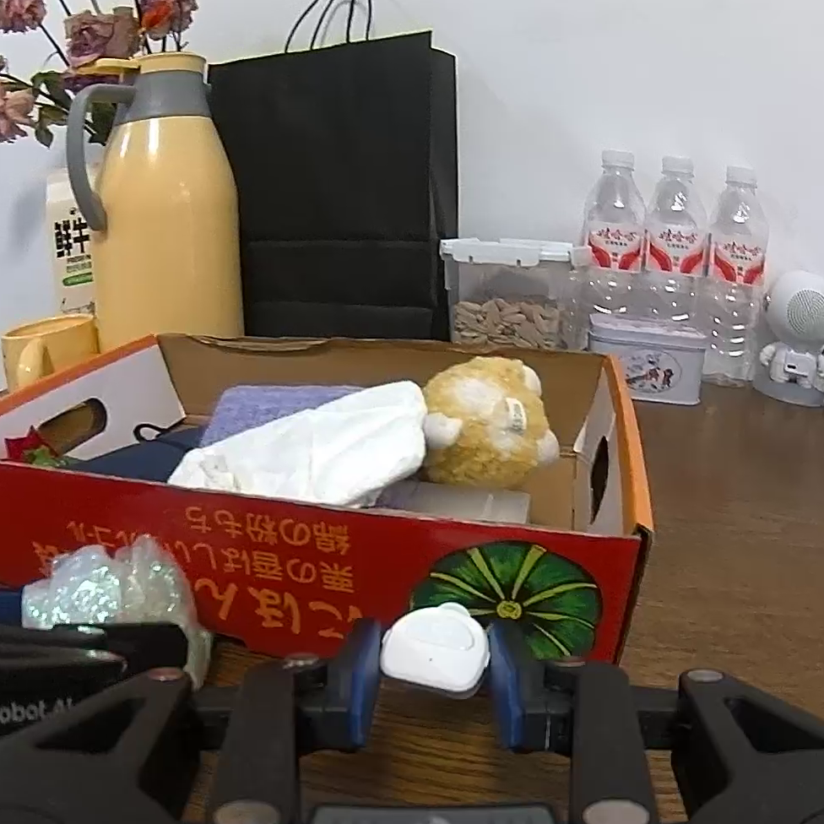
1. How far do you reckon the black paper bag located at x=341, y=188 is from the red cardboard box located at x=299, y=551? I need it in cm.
Somewhere around 45.3 centimeters.
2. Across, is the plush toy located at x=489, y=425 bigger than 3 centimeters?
Yes
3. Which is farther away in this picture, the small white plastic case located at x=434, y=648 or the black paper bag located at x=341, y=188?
The black paper bag is the farther one.
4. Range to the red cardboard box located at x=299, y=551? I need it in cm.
I'd estimate 19.4 centimeters.
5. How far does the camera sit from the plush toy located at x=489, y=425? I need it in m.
0.233 meters or so.
